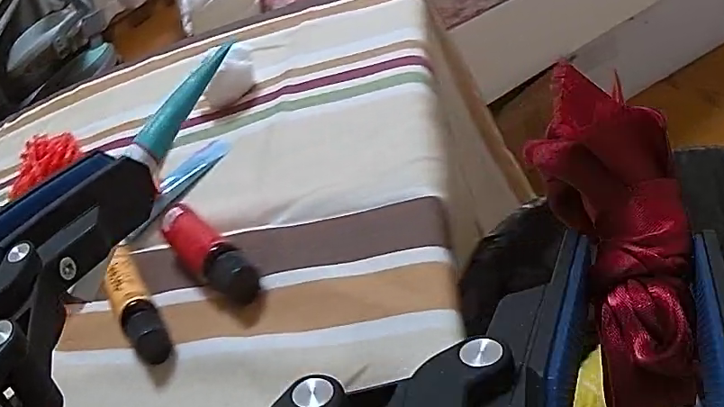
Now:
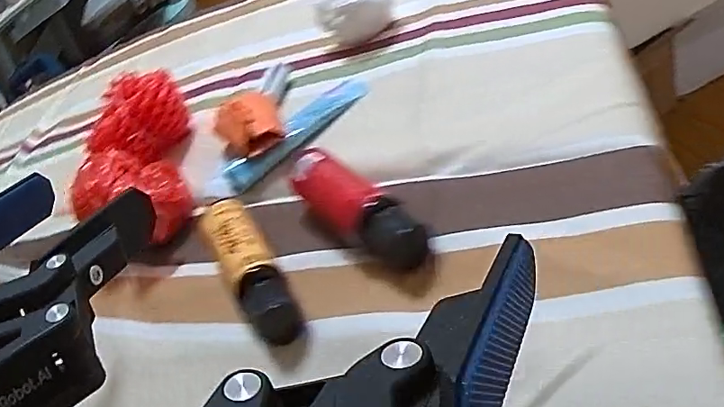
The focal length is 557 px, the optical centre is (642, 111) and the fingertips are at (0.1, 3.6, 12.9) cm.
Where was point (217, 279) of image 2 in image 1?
[110, 313]
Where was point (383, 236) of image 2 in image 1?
[223, 275]
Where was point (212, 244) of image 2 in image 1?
[104, 284]
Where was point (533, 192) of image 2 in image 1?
[341, 237]
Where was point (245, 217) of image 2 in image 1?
[129, 262]
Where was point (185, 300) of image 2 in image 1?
[91, 331]
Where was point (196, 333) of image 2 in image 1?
[99, 358]
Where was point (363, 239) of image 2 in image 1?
[209, 278]
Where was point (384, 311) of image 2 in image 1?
[226, 336]
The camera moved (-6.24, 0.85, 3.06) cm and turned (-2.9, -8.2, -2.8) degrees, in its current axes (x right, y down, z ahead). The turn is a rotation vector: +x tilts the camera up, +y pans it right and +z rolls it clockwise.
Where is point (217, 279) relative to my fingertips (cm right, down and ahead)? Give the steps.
Match in image 1: (110, 313)
Lens distortion: too large to triangulate
Depth ≈ 17.1 cm
Right of the camera ≈ -17.4 cm
Down from the camera ≈ 6.9 cm
From the fingertips = (right, down, depth) - fingertips = (-17.4, 6.9, 17.1) - (0.1, 3.6, 12.9) = (-17.5, 3.3, 4.2) cm
Between the fingers? no
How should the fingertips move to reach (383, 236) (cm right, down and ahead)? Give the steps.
Match in image 1: (223, 275)
Lens distortion: too large to triangulate
Depth ≈ 16.9 cm
Right of the camera ≈ -8.7 cm
Down from the camera ≈ 4.2 cm
From the fingertips = (right, down, depth) - fingertips = (-8.7, 4.2, 16.9) - (0.1, 3.6, 12.9) = (-8.8, 0.6, 4.0) cm
Between the fingers? no
